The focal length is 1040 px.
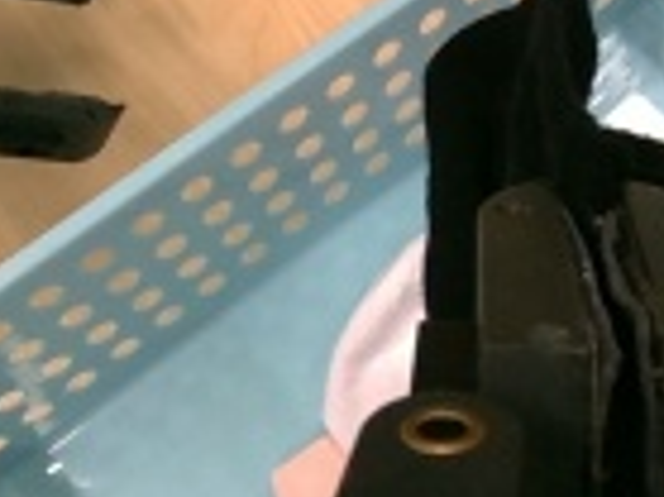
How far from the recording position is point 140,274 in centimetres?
28.5

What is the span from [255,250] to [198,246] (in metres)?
0.025

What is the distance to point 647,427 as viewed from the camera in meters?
0.077

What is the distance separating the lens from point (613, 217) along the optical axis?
10.9cm

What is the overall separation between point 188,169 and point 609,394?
0.620 feet

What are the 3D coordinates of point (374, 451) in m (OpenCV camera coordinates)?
(0.003, 0.014, 0.071)

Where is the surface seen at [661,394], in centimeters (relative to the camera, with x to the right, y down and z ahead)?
(2.5, 1.1, 7.6)

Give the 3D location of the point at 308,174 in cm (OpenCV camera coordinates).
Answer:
(-0.5, -2.1, 29.5)

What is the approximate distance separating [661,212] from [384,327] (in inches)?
7.73

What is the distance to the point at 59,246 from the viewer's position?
0.257 metres

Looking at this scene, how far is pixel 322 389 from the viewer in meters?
0.315

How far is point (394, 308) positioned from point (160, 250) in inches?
2.58

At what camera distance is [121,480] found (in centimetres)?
31.9

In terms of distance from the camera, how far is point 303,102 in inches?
10.53

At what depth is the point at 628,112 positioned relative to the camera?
32.2 cm

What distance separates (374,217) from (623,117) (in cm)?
8.6

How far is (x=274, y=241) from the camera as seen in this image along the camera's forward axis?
0.312 meters
